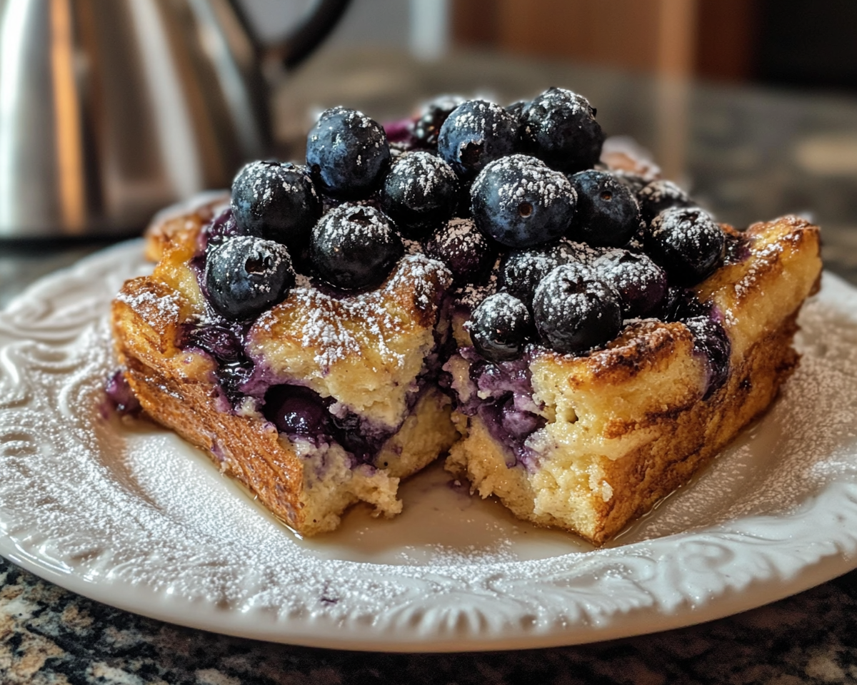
(1) How wide must the gripper open to fit around the blueberry at (522,201)?
Solution: 18 mm
(2) What would the french toast casserole measure tip to tip?
1. 120 mm 2. 1031 mm 3. 504 mm 4. 246 mm
Solution: 1
(3) How far does the dark blue berry cluster extend at its longest?
1. 90 mm 2. 149 mm
Solution: 1
(4) Report the depth value at the dark blue berry cluster.
1. 692 mm 2. 410 mm 3. 1168 mm 4. 243 mm
Solution: 4
